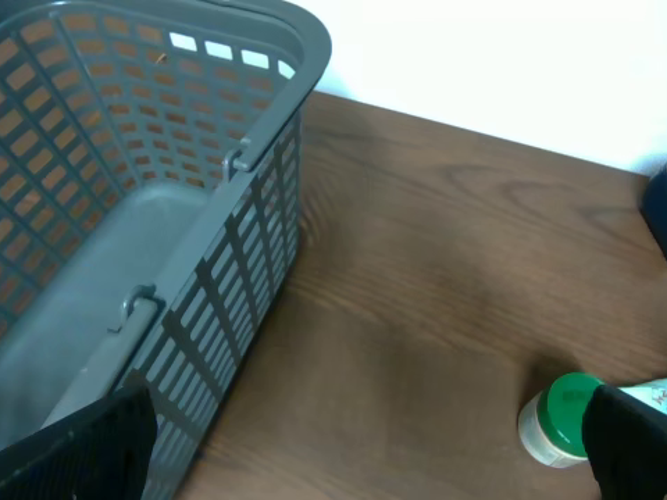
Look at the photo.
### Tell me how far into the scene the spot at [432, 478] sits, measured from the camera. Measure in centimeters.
41.5 cm

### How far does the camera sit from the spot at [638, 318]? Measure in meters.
0.493 m

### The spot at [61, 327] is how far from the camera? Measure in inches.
19.1 in

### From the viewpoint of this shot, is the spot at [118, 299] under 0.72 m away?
Yes

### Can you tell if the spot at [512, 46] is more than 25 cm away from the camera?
Yes

